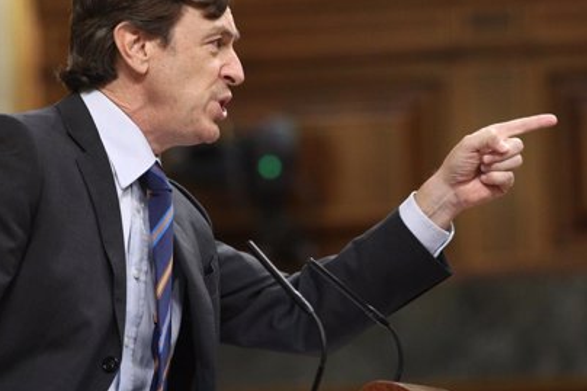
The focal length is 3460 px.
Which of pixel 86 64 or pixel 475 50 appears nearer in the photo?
pixel 86 64

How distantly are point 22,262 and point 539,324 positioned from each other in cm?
662

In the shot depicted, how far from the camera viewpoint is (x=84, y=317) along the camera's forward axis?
4458 millimetres

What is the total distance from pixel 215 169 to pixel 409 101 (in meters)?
0.70

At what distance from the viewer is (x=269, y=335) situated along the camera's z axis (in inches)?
204

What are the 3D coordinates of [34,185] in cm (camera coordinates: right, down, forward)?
(-34, -1, 449)

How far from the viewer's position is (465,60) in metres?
11.5

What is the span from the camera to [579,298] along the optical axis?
11.0 metres

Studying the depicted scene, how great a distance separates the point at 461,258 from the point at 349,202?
0.44 meters

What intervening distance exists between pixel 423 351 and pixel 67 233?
659 centimetres

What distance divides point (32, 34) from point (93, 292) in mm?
7745

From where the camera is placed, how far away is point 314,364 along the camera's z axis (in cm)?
1093

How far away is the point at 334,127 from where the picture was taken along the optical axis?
37.9ft

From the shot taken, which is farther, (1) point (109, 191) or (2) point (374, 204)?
(2) point (374, 204)

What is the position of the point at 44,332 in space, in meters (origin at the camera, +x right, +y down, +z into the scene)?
(-0.32, 0.18, 4.46)

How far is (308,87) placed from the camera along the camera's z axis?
11.7 metres

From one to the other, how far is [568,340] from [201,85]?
6.20m

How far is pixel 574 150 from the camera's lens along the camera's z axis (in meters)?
11.3

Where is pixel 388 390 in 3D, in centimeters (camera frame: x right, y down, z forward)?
(11, 23, 406)

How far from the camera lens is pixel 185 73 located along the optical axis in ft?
15.8

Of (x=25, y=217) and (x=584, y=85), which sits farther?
(x=584, y=85)
